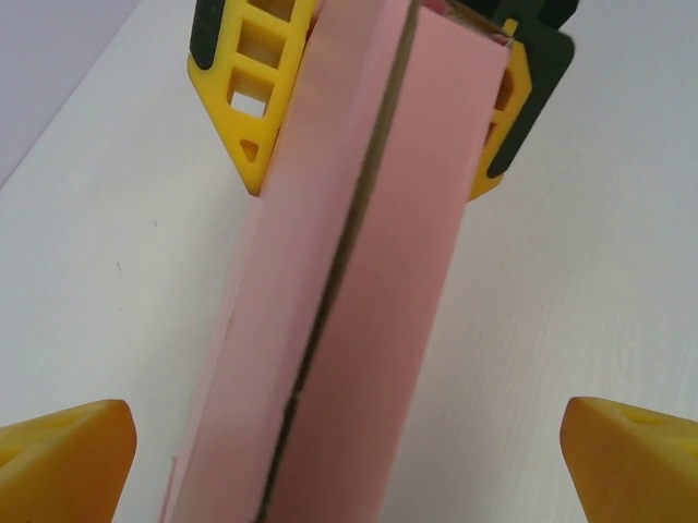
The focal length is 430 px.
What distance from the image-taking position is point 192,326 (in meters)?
0.268

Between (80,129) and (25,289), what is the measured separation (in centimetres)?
17.3

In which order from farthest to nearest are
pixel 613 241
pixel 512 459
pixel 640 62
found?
pixel 640 62
pixel 613 241
pixel 512 459

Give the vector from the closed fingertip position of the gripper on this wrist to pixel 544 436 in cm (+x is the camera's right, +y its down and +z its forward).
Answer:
(8.2, 3.9, 8.4)

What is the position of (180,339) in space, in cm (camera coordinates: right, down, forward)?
(-10.3, 4.9, 26.7)

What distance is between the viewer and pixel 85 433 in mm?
78

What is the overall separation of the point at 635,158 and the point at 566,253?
2.42 inches

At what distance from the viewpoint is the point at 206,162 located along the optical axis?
33.0cm

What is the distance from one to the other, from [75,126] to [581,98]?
1.469 feet

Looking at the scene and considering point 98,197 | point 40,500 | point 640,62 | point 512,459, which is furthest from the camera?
point 98,197

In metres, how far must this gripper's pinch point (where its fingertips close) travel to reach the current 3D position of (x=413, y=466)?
0.117

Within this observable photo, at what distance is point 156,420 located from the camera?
9.80 inches

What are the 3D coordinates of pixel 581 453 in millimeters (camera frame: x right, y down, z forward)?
(49, 40, 87)

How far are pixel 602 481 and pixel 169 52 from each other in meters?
0.481

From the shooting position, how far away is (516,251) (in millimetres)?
214

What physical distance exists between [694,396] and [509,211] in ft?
0.361

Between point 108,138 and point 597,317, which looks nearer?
point 597,317

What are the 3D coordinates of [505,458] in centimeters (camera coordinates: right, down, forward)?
(6.8, 8.3, 17.9)

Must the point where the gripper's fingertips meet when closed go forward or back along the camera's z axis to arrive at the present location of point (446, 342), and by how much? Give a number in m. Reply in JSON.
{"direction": "forward", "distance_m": 0.115}

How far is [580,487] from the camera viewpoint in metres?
0.088

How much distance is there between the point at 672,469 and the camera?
6.4 cm

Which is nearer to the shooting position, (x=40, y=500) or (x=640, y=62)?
(x=40, y=500)

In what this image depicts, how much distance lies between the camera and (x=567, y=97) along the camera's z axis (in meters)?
0.240

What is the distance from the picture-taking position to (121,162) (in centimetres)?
37.2

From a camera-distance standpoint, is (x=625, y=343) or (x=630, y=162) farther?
(x=630, y=162)

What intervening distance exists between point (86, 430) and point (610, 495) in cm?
9.8

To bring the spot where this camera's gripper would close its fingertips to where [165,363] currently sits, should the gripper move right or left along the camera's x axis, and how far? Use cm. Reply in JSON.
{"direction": "left", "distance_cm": 11.3}
